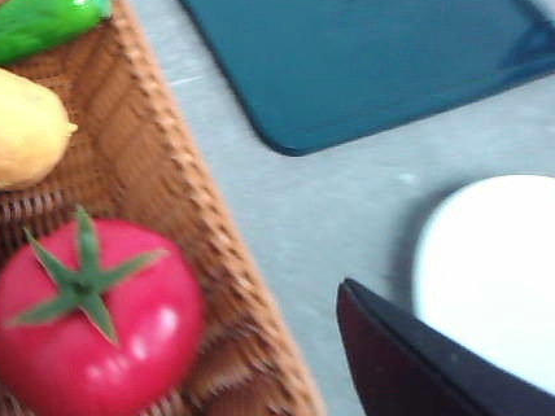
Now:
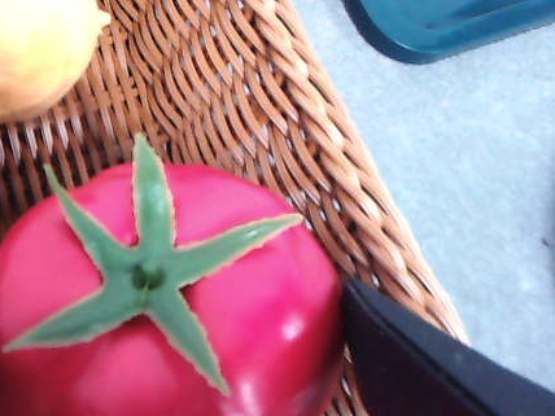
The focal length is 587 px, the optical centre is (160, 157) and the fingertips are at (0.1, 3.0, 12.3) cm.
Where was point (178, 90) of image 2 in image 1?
[122, 172]
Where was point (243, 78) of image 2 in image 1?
[157, 164]
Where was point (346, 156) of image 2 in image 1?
[211, 207]
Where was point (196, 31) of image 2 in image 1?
[131, 136]
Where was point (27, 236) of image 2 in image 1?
[16, 265]
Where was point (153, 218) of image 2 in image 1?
[87, 254]
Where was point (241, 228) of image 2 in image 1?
[136, 259]
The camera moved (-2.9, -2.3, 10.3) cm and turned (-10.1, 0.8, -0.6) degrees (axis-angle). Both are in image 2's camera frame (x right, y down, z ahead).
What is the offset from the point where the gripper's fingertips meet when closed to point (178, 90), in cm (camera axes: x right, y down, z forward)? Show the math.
Match in image 1: (122, 172)
Lens distortion: small
With the camera's turn undone = (122, 172) rotated by (10.1, -0.8, 0.6) degrees = (114, 67)
Parallax in x = 114 - 178 = -64 px
Pixels from centre = 114 - 160 = -46 px
Depth = (focal length * move right - pixels from centre * move ahead) / parallax = (587 * (-2.9) - (-46) * 10.3) / (-64) = (-1702.3 - (-473.8)) / (-64) = -1228.5 / (-64) = 19.2 cm
Right of the camera = (x - centre x) * depth / focal length = (178 - 160) * 19.2 / 587 = 0.6 cm
Down from the camera = (y - centre y) * depth / focal length = (90 - 157) * 19.2 / 587 = -2.2 cm
Offset = (right, down, depth) - fingertips = (0.6, -2.2, 19.2) - (0.1, 3.0, 12.3) = (0.5, -5.2, 6.9) cm
Between the fingers? no
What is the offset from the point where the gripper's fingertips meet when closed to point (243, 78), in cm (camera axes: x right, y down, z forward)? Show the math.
Match in image 1: (157, 164)
Lens distortion: small
With the camera's turn undone = (157, 164) rotated by (10.1, -0.8, 0.6) degrees = (149, 60)
Parallax in x = 149 - 243 = -94 px
Pixels from centre = 149 - 160 = -11 px
Depth = (focal length * move right - pixels from centre * move ahead) / parallax = (587 * (-2.9) - (-11) * 10.3) / (-94) = (-1702.3 - (-113.3)) / (-94) = -1589 / (-94) = 16.9 cm
Right of the camera = (x - centre x) * depth / focal length = (243 - 160) * 16.9 / 587 = 2.4 cm
Down from the camera = (y - centre y) * depth / focal length = (78 - 157) * 16.9 / 587 = -2.3 cm
Offset = (right, down, depth) - fingertips = (2.4, -2.3, 16.9) - (0.1, 3.0, 12.3) = (2.3, -5.3, 4.6) cm
Between the fingers? no
